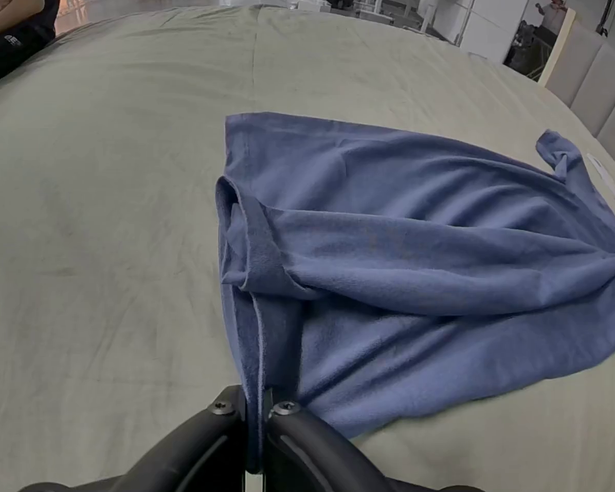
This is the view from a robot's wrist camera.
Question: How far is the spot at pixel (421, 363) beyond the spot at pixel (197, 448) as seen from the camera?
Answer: Approx. 90mm

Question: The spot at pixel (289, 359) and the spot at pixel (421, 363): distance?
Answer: Approx. 77mm

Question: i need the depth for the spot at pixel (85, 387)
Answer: Approx. 111mm

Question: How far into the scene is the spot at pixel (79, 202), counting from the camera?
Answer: Approx. 177mm

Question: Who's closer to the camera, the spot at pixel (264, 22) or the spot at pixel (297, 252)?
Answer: The spot at pixel (297, 252)

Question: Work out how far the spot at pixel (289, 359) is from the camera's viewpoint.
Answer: Approx. 132mm

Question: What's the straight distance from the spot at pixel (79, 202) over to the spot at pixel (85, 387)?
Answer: Approx. 143mm

